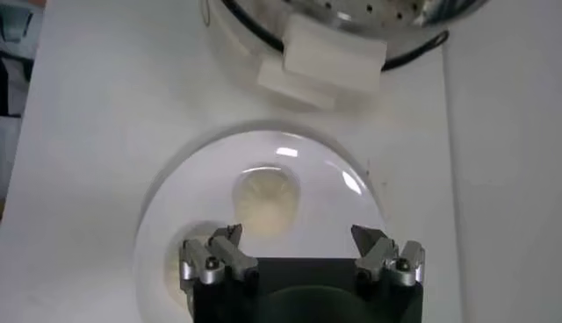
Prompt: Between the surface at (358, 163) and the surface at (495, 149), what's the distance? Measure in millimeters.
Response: 219 millimeters

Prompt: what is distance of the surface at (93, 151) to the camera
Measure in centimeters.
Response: 34.8 centimeters

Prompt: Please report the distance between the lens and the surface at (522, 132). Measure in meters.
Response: 0.410 meters

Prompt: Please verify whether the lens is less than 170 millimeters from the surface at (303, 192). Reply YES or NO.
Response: NO

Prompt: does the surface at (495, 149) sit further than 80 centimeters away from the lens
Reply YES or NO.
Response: NO

